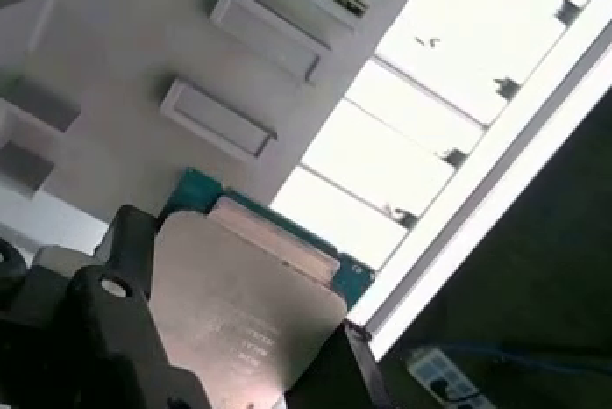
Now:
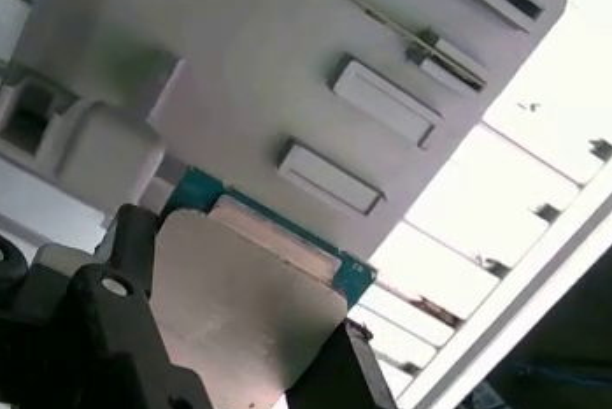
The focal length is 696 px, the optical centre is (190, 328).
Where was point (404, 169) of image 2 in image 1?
[295, 107]
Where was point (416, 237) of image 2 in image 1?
[317, 184]
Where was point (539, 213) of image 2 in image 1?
[446, 158]
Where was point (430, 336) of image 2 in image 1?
hidden
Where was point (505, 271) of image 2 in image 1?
[414, 221]
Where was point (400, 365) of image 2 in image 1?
hidden
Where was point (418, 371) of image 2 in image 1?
hidden
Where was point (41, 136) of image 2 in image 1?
out of view
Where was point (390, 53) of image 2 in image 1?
out of view
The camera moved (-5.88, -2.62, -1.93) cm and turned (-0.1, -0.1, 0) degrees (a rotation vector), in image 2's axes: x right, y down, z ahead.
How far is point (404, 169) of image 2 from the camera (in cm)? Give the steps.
Same point in image 1: (295, 107)
Lens distortion: small
Without the rotation = (295, 107) rotated by (0.1, 0.1, 0) degrees = (296, 106)
Shift in x = 296 - 404 = -108 px
Pixels from centre = 296 - 190 = 106 px
Depth = (focal length * move right - pixels from centre * move ahead) / shift = (696 * (-5.88) - 106 * (-1.93)) / (-108) = (-4092.48 - (-204.58)) / (-108) = -3887.9 / (-108) = 36.0 cm
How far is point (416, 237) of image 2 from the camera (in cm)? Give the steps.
Same point in image 1: (317, 184)
Lens distortion: small
Without the rotation = (317, 184) rotated by (0.1, 0.1, 0) degrees = (318, 183)
Shift in x = 318 - 416 = -98 px
Pixels from centre = 318 - 190 = 128 px
Depth = (focal length * move right - pixels from centre * move ahead) / shift = (696 * (-5.88) - 128 * (-1.93)) / (-98) = (-4092.48 - (-247.04)) / (-98) = -3845.44 / (-98) = 39.2 cm
